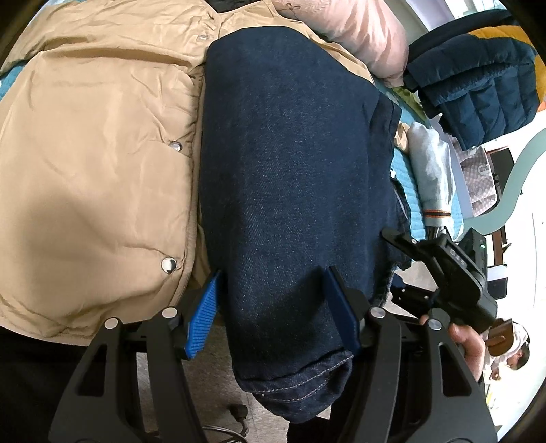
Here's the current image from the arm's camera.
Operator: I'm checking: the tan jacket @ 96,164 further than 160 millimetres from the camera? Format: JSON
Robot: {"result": false}
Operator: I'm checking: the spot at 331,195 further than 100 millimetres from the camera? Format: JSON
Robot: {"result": true}
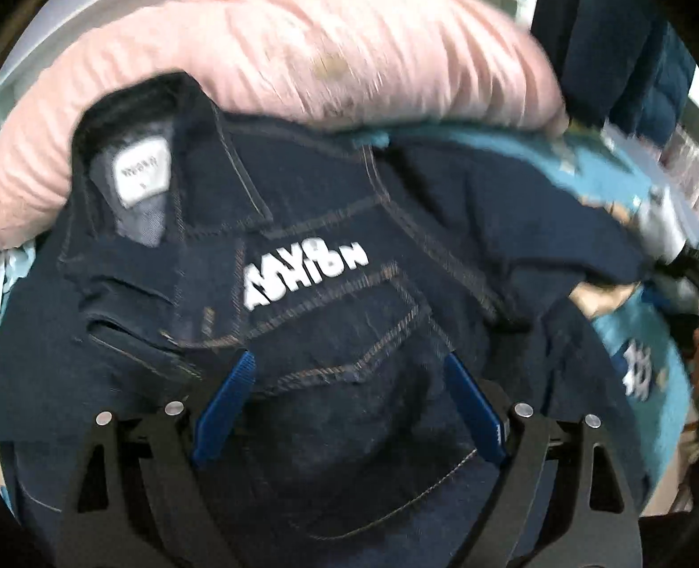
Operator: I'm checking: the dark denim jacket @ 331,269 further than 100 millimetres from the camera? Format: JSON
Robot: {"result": true}
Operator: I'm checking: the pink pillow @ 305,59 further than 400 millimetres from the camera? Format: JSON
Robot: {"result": false}
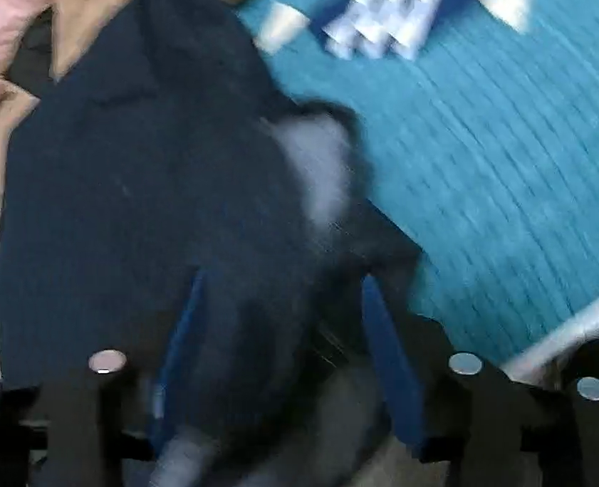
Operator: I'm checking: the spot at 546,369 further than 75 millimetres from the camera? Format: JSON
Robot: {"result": true}
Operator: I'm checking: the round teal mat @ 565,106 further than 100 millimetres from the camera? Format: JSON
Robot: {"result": true}
